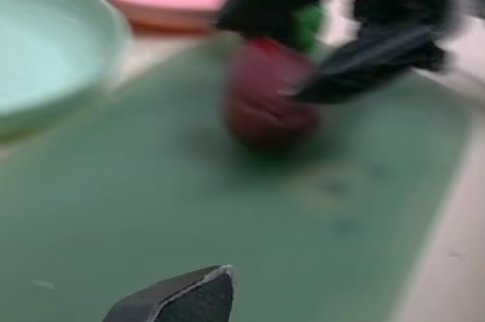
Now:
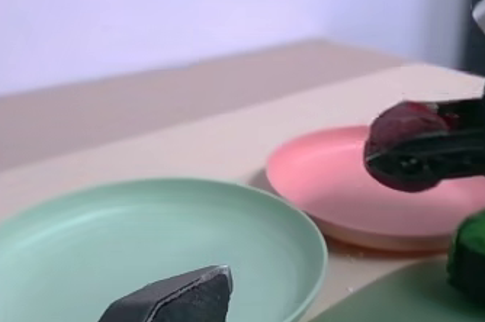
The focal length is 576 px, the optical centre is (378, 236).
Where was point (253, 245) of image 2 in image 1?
[48, 29]
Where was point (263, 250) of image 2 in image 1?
[60, 32]
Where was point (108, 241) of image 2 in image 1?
out of view
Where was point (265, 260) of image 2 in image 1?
[64, 40]
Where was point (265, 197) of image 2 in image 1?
out of view
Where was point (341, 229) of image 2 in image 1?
[134, 9]
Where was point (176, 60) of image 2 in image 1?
out of view
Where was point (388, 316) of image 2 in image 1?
[191, 74]
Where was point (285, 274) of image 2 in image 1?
[88, 49]
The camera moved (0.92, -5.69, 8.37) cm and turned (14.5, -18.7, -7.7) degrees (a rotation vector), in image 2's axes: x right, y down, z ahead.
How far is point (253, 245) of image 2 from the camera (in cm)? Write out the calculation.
Match in image 1: (48, 29)
Lens distortion: too large to triangulate
Depth ≈ 35.7 cm
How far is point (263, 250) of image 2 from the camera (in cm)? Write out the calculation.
Match in image 1: (60, 32)
Lens distortion: too large to triangulate
Depth ≈ 35.2 cm
